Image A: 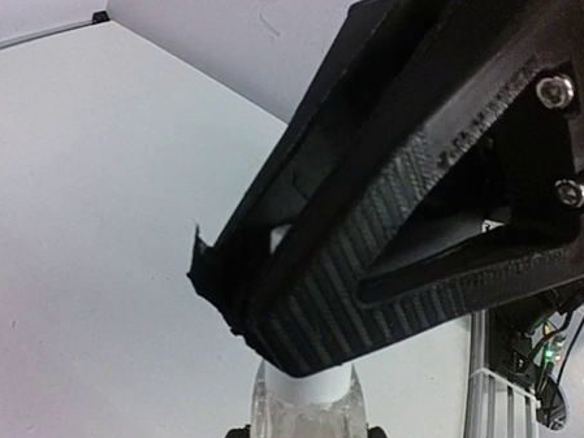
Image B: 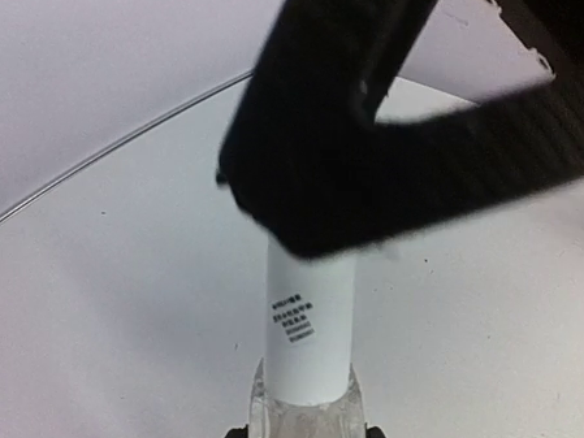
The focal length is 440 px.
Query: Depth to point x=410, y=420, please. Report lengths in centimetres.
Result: 27.3 cm
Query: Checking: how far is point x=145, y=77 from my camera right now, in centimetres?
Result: 58.7 cm
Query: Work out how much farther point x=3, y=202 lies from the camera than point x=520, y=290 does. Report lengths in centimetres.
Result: 14.1 cm
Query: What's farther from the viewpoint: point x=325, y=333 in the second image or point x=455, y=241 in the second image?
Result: Point x=455, y=241 in the second image
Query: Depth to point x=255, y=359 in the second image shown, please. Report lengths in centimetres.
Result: 31.7 cm
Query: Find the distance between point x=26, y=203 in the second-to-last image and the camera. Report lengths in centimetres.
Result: 34.4 cm
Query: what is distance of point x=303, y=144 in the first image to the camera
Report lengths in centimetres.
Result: 8.2 cm
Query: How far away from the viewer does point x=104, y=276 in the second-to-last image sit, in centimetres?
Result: 33.4 cm
